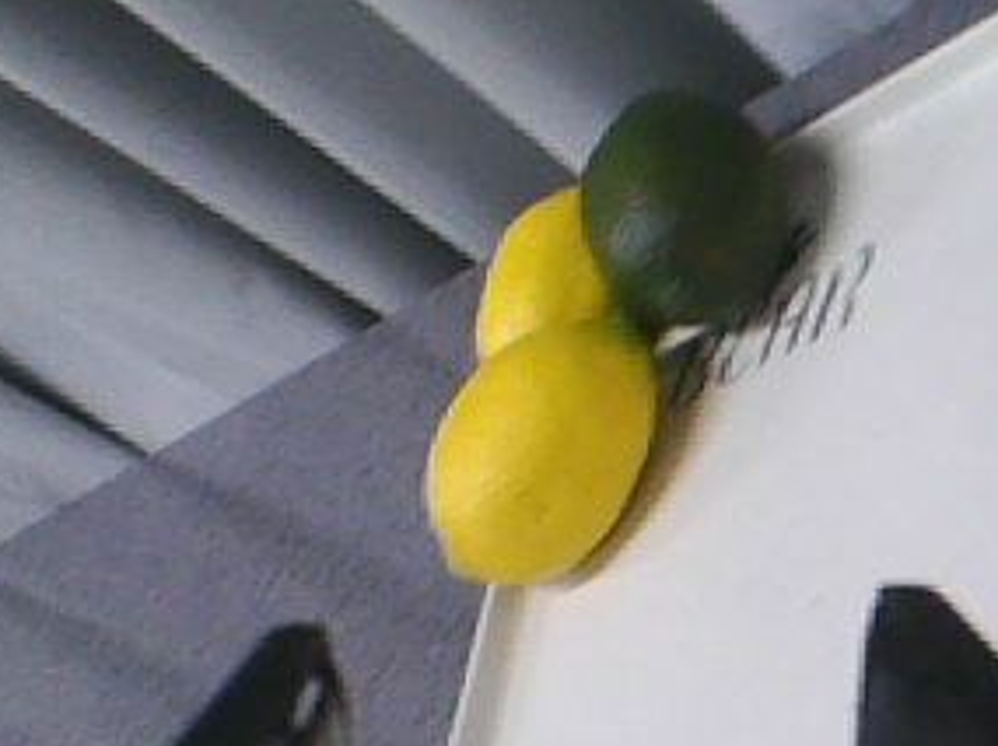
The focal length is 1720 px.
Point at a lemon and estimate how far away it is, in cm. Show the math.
Position in the image: (541, 446)
Endpoints: (487, 580), (590, 324)
Span in the image = √((590 - 487)² + (580 - 324)²) = 276 px
Actual span ≈ 8.4 cm
Depth = focal length · actual span / span in the image = 1720 · 8.4 / 276 = 52.3 cm
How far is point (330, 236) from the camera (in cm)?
76.0
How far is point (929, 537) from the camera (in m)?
0.432
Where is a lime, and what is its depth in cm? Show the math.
Position in the image: (688, 232)
Endpoints: (674, 94), (697, 321)
Span in the image = √((697 - 674)² + (321 - 94)²) = 228 px
Actual span ≈ 7.2 cm
Depth = focal length · actual span / span in the image = 1720 · 7.2 / 228 = 54.3 cm
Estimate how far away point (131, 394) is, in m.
0.873
